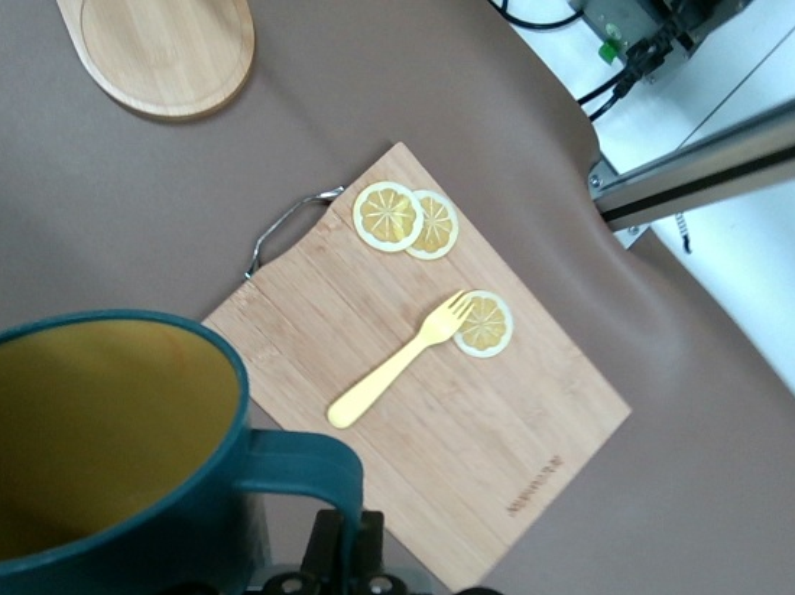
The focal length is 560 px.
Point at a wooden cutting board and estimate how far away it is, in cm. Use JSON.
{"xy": [471, 444], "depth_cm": 49.6}
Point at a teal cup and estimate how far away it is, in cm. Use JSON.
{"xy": [96, 468], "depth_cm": 16.9}
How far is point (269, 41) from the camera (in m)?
0.463
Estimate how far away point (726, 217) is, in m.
0.584
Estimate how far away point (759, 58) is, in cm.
58.9
